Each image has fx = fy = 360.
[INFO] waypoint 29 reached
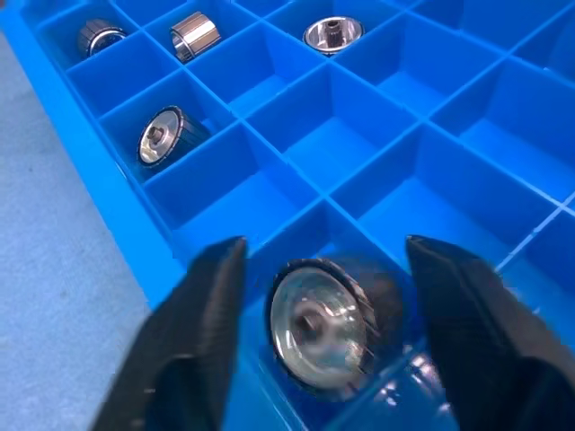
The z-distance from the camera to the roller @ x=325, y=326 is 0.090 m.
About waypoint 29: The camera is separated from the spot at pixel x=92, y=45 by 0.215 m.
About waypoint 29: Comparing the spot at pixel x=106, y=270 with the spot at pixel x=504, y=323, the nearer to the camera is the spot at pixel x=504, y=323.
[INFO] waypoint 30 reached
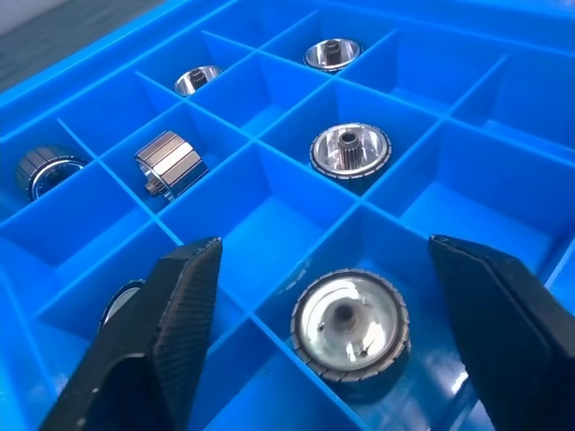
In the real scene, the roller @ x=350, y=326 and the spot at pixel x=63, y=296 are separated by 0.098 m, point to point.
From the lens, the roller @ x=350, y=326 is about 0.106 m away.
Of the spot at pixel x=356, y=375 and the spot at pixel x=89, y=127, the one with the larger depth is the spot at pixel x=89, y=127.
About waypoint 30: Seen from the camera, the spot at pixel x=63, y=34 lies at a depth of 0.372 m.
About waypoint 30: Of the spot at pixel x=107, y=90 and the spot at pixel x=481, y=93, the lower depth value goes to the spot at pixel x=481, y=93.
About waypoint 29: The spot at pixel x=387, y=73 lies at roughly 0.189 m from the camera.
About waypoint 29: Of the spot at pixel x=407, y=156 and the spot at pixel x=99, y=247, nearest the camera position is the spot at pixel x=407, y=156.
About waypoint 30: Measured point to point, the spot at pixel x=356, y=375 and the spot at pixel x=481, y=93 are 0.122 m apart.
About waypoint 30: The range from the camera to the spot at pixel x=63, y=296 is 0.122 m.
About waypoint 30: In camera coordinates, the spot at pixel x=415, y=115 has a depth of 0.139 m.
